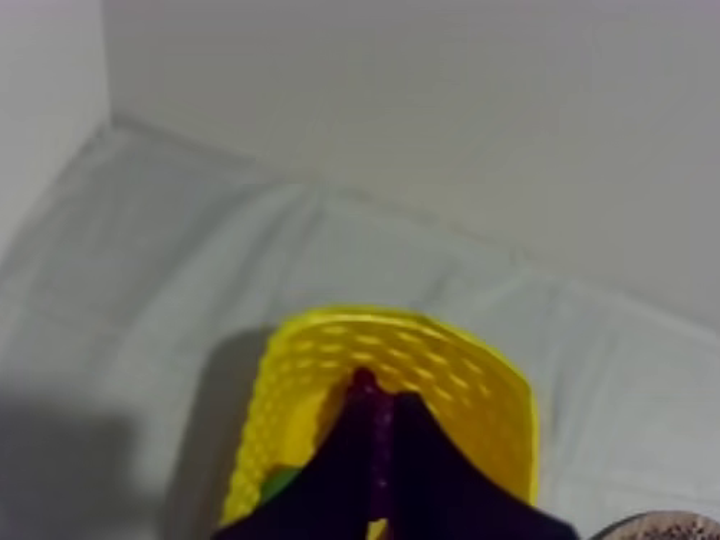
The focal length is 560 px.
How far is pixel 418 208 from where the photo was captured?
59.8 cm

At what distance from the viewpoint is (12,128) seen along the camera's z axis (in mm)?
429

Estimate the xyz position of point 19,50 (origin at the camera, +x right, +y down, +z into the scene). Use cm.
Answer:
(-30.1, -19.4, 39.5)

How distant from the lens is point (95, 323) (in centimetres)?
46.0

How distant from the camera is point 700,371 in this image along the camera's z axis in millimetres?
575

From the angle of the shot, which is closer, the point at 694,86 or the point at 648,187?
the point at 694,86

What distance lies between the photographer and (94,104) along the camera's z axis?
56.5 cm

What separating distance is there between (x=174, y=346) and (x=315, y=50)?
301 mm

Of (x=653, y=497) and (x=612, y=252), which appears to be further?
(x=612, y=252)

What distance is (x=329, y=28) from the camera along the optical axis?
18.76 inches

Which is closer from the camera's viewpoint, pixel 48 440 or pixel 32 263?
pixel 48 440

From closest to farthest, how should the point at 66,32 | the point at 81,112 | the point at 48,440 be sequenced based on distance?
the point at 48,440 < the point at 66,32 < the point at 81,112

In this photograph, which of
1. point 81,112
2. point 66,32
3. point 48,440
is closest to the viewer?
point 48,440

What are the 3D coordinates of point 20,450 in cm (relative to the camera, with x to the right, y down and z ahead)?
(-28.0, 14.8, 37.8)

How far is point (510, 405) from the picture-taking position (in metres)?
0.391

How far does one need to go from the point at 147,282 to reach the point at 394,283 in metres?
0.238

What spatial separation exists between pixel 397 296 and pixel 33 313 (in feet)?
1.148

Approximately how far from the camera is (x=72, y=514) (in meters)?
0.360

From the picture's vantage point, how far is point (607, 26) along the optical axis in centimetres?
40.9

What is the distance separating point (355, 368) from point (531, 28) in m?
0.324

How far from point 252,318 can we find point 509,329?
24.9cm

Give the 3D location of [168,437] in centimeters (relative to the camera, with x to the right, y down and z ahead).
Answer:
(-15.4, 13.5, 41.6)

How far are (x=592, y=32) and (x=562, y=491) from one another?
410 mm
